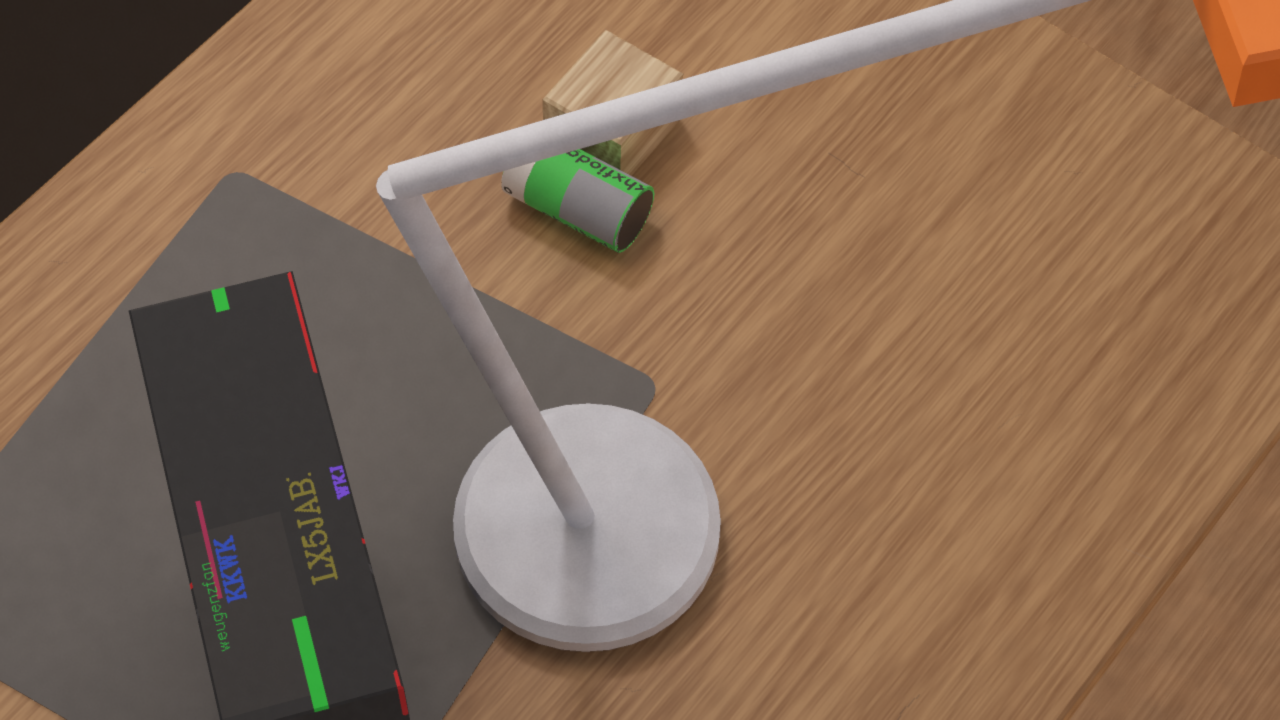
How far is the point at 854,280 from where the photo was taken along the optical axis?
105.5cm

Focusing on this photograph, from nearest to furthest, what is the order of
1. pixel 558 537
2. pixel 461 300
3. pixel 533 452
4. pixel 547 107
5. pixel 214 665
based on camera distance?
pixel 214 665 < pixel 461 300 < pixel 533 452 < pixel 558 537 < pixel 547 107

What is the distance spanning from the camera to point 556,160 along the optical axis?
3.432ft

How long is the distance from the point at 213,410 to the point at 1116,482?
415mm

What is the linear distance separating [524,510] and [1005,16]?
343 mm

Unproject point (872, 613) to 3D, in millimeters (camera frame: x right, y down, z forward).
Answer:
(96, 105, 973)

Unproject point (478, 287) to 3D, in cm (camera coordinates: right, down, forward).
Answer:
(-7.2, -3.2, 105.1)

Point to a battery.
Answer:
[584,196]

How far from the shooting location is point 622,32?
3.688ft

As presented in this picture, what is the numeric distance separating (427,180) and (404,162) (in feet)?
0.03

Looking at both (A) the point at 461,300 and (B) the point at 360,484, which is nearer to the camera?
(A) the point at 461,300

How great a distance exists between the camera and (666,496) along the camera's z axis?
0.98m

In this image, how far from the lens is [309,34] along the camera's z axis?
3.679ft

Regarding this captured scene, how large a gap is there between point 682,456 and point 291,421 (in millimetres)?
253

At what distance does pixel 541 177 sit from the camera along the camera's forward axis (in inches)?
41.17

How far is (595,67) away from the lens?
1067 millimetres

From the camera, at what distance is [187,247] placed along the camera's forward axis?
1.06m

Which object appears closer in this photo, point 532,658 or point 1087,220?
point 532,658
